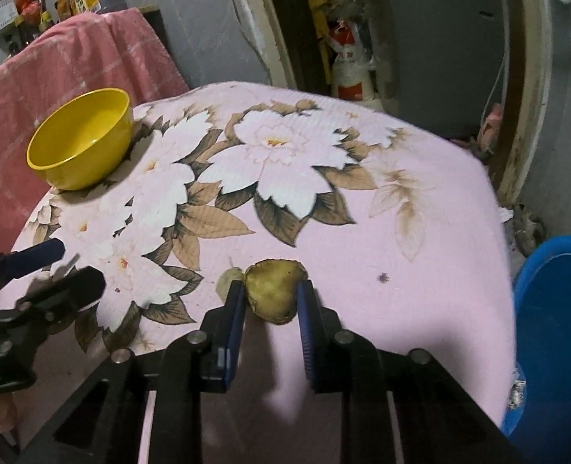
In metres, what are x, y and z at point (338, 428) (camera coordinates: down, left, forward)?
(0.083, -0.024, 0.082)

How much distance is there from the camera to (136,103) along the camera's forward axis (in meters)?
0.367

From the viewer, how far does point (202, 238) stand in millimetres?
160

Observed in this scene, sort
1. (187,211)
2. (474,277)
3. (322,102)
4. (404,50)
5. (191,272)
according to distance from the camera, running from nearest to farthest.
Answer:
1. (474,277)
2. (191,272)
3. (187,211)
4. (322,102)
5. (404,50)

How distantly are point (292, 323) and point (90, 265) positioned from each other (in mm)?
160

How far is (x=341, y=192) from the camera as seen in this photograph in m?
0.151

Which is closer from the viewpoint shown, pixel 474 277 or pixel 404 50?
pixel 474 277

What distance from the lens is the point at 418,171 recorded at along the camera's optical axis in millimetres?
157

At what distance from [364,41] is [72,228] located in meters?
1.501

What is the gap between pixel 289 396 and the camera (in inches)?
3.72

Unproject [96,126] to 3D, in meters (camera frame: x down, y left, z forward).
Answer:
(-0.137, 0.243, 0.237)

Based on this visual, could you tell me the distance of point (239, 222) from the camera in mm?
159

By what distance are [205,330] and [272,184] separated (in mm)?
107

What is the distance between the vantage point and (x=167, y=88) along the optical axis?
0.428 meters

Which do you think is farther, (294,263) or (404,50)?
(404,50)

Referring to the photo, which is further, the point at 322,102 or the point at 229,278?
the point at 322,102

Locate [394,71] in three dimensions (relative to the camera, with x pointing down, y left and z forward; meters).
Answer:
(-0.606, -0.429, 0.756)

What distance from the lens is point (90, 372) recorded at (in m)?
0.098

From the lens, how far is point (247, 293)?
120mm

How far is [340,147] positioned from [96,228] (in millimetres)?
211

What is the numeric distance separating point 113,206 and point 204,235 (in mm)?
108

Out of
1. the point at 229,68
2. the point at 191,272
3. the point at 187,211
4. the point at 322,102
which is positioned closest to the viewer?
the point at 191,272

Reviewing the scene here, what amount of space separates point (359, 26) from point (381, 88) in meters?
0.398
